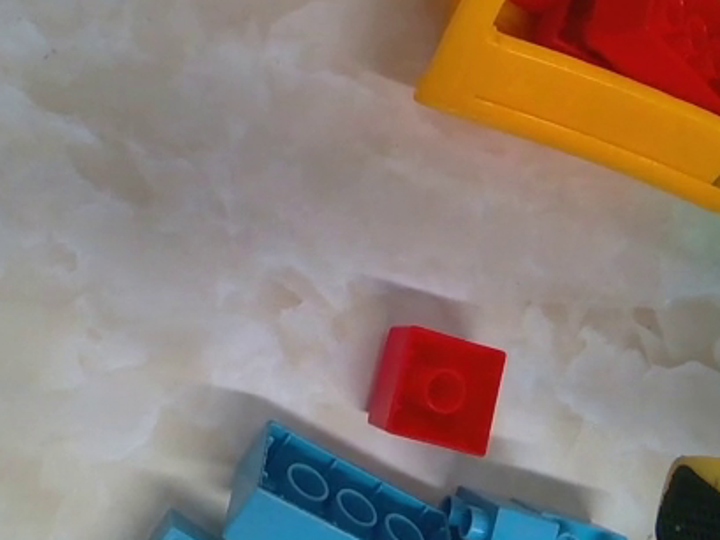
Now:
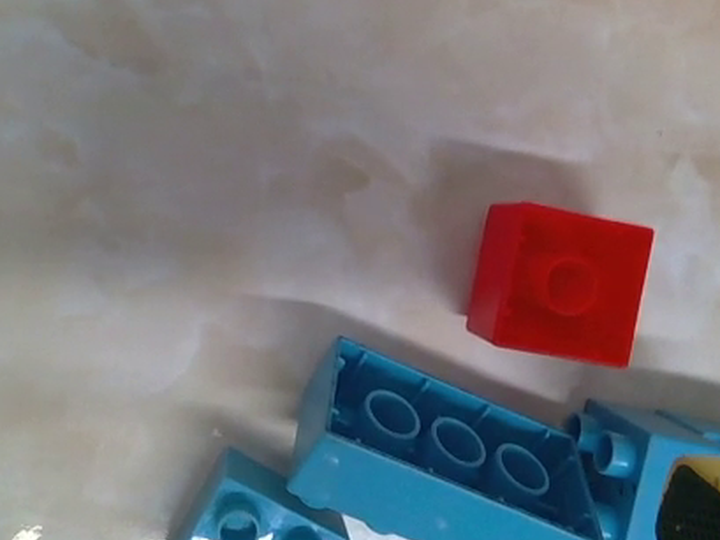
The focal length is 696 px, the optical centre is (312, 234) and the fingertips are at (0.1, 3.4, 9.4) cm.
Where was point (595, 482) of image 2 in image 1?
out of view
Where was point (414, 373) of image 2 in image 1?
[326, 454]
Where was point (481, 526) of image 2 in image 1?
out of view
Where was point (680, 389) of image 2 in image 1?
[529, 482]
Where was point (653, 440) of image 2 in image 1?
[501, 511]
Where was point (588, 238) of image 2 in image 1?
[459, 356]
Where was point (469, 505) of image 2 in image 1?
out of view
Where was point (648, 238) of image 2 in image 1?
[502, 359]
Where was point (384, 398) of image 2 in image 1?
[302, 469]
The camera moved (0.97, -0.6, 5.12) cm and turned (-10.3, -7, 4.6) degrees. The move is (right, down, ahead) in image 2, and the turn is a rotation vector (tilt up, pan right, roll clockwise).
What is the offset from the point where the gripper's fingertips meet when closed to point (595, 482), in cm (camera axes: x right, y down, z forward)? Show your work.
Match in image 1: out of view, so can't triangulate
Depth ≈ 15.9 cm
Right of the camera = (x - centre x) * depth / focal length = (595 - 312) * 15.9 / 696 = 6.5 cm
Down from the camera = (y - centre y) * depth / focal length = (482 - 234) * 15.9 / 696 = 5.7 cm
Offset = (right, down, depth) - fingertips = (6.5, 5.7, 15.9) - (0.1, 3.4, 9.4) = (6.4, 2.3, 6.5) cm
Would closing now pinch that exact spot? no
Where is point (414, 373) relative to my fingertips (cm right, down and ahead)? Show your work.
Match in image 1: (326, 454)
Lens distortion: small
Corrected for the turn = (326, 454) rotated by (10.3, 7, -4.6) degrees = (422, 319)
Disparity in y = 319 - 373 = -54 px
Pixels from centre = 319 - 234 = 85 px
Depth = (focal length * move down - pixels from centre * move ahead) / disparity = (696 * (-0.6) - 85 * 5.12) / (-54) = (-417.6 - 435.2) / (-54) = -852.8 / (-54) = 15.8 cm
Right of the camera = (x - centre x) * depth / focal length = (414 - 312) * 15.8 / 696 = 2.3 cm
Down from the camera = (y - centre y) * depth / focal length = (373 - 234) * 15.8 / 696 = 3.2 cm
Offset = (right, down, depth) - fingertips = (2.3, 3.2, 15.8) - (0.1, 3.4, 9.4) = (2.2, -0.2, 6.4) cm
Would closing now pinch that exact spot? no
